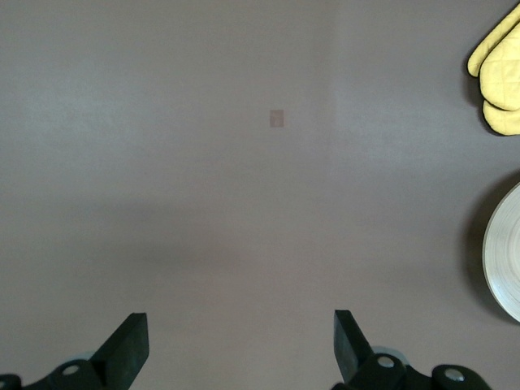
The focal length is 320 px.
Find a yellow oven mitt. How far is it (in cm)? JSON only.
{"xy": [504, 122], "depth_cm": 51.3}
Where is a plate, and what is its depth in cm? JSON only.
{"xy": [500, 252], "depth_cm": 53.2}
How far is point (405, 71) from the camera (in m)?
0.53
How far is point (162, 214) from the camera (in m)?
0.56
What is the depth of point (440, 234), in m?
0.56
